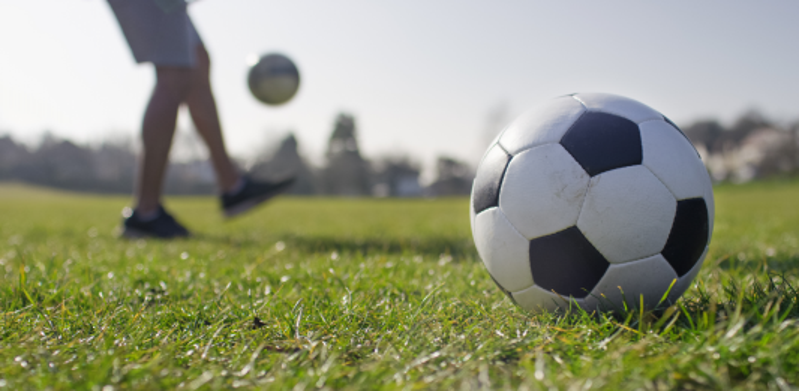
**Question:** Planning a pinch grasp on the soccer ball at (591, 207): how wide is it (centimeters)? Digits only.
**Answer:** 22.0

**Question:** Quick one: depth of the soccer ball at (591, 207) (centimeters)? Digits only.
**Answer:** 48.8

